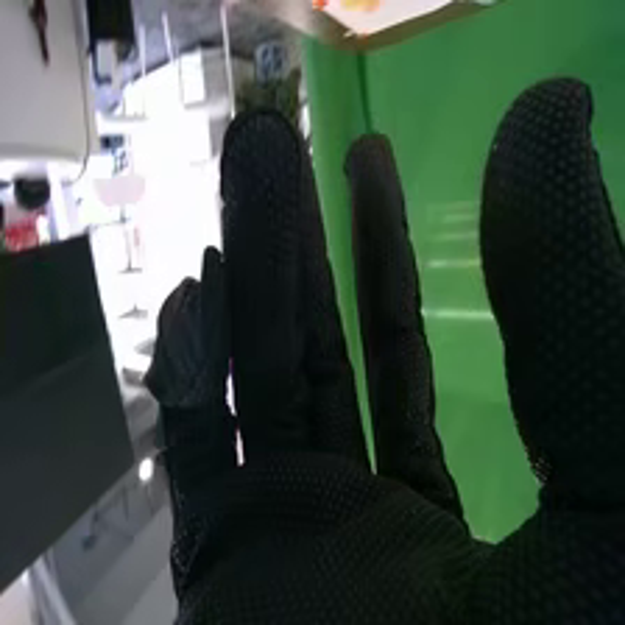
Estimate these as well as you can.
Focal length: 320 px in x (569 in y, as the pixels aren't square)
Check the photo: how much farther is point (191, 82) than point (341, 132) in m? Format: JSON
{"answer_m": 1.42}
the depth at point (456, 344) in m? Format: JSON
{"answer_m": 1.23}
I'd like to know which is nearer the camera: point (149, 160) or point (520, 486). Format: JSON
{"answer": "point (520, 486)"}
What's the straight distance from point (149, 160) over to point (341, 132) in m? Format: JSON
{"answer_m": 2.47}
